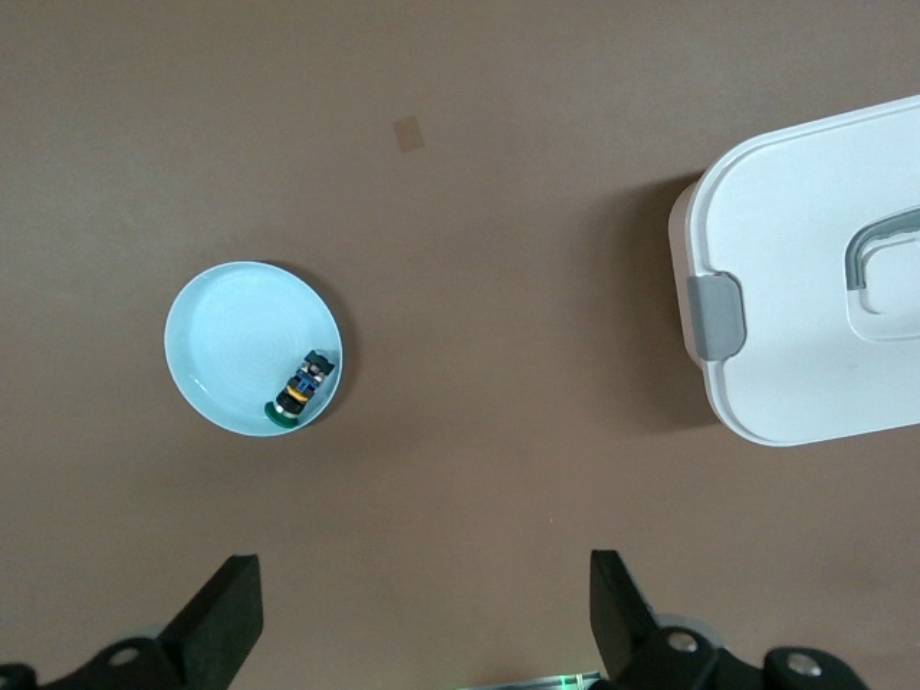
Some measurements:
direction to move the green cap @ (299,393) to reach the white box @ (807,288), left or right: right
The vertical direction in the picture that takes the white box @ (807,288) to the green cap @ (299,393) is down.
